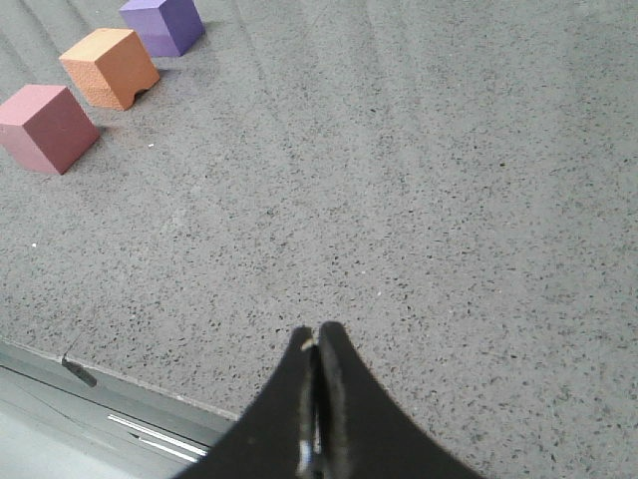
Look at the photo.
Input: what is the distance from camera to the point at x=502, y=106 minus the distance to the point at x=326, y=392
Reply in plain English.
Output: Around 11.6 in, I think.
Input: Checking: how far is the point at x=585, y=57 from my camera right now? Reply in plain English.
Output: Around 15.7 in.
Input: Tell me the distance from the camera to the point at x=476, y=23. Reply in plain English.
Output: Maybe 18.7 in.
Input: Now find how far the point at x=528, y=35 is from the point at x=326, y=392. Reply in plain English.
Output: Roughly 17.5 in.
Input: What depth does the camera see the point at x=440, y=379 at? Reply in plain English.
Output: About 9.9 in from the camera.
